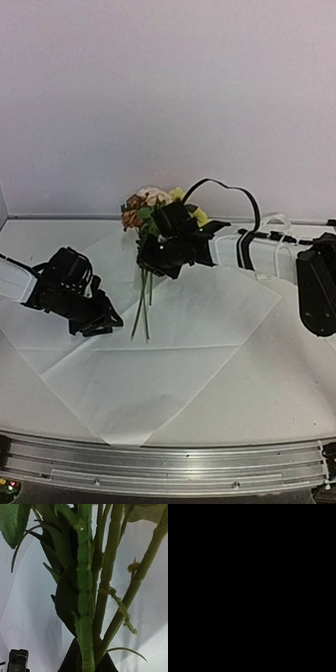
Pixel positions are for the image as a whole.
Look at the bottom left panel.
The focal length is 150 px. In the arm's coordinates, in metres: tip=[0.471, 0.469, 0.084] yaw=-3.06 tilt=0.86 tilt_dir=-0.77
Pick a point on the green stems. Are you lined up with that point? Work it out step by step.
Green stems: pixel (86, 577)
Going straight down, the gripper lands at: (130, 621)
Gap right in the image ≈ 0.018 m (as if seen from straight overhead; perspective puts the point's pixel left of the landing spot)
Gap up in the image ≈ 0.043 m
Image right, in the arm's axes = (cos(yaw), sin(yaw)) = (cos(-3.06), sin(-3.06)) = (-0.997, -0.082)
Image up, in the arm's axes = (-sin(yaw), cos(yaw)) = (0.082, -0.997)
Move = gap right × image right + gap up × image up = 0.018 × (-0.997, -0.082) + 0.043 × (0.082, -0.997) = (-0.014, -0.044) m
Goal = tip + move = (0.471, 0.469) + (-0.014, -0.044) = (0.457, 0.425) m
Length of the move = √((-0.014)² + (-0.044)²) = 0.046 m
Lined up (within 0.02 m)? 0.046 ≥ 0.02, so no
